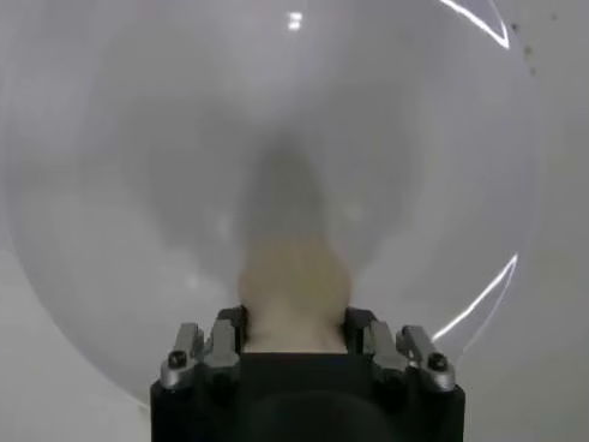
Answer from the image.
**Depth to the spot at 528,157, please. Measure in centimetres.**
26.1 cm

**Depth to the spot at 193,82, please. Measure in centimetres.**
23.3 cm

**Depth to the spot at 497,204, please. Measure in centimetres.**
26.3 cm

